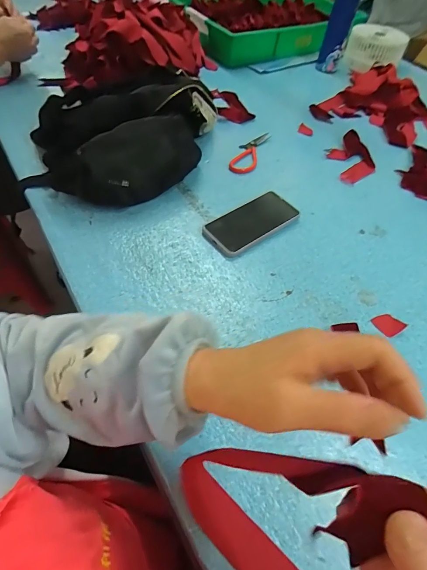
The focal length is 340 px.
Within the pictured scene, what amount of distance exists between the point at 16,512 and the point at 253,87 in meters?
0.958

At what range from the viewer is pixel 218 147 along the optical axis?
0.706m

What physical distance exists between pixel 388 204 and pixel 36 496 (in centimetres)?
67.8

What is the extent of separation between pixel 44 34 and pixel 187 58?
45.2cm

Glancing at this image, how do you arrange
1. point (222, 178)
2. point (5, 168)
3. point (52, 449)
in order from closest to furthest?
point (52, 449) < point (222, 178) < point (5, 168)

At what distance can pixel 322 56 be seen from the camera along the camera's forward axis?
3.094 ft

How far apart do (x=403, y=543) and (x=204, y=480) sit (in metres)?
0.224

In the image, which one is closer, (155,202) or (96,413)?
(96,413)

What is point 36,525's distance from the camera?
0.221 metres

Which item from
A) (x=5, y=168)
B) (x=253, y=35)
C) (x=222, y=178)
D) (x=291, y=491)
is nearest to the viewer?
(x=291, y=491)

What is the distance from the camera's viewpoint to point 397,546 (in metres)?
0.158

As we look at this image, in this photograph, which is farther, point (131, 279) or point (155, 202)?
point (155, 202)

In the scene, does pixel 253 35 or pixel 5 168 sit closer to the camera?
pixel 5 168

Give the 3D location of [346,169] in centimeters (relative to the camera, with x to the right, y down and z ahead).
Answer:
(27.3, -23.7, 69.4)

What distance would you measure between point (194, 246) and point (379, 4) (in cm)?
119.1

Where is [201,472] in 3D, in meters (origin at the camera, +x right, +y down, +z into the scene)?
(-0.012, 0.191, 0.345)

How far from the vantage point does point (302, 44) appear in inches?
38.85

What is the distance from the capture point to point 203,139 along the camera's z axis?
2.326 ft

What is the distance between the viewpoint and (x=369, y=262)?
21.50 inches

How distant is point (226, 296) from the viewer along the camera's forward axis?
48.2 centimetres

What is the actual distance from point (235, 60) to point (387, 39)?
1.407 ft

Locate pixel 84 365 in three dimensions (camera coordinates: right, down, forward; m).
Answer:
(-0.097, 0.060, 0.253)

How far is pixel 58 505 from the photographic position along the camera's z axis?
0.832ft
